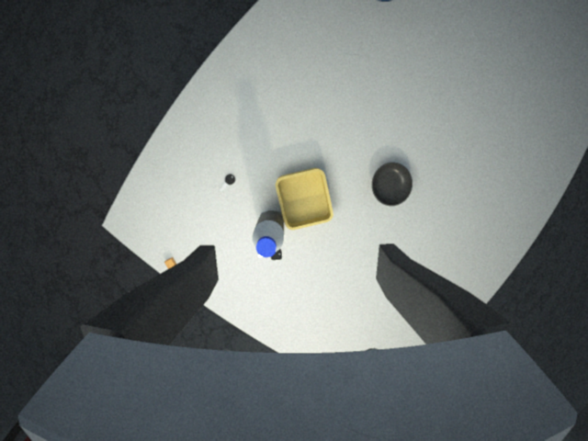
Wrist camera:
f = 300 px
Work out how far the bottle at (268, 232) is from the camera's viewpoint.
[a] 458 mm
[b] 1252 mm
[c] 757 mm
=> a
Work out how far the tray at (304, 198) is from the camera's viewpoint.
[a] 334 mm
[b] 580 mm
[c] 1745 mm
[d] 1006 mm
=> b
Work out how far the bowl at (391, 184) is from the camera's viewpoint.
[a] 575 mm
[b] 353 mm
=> a
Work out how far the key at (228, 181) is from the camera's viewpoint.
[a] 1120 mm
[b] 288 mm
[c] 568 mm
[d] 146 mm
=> c
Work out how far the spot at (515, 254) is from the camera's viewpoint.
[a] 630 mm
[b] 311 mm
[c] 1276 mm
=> a
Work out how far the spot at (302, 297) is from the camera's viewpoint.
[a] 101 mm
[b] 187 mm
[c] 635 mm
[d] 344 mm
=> c
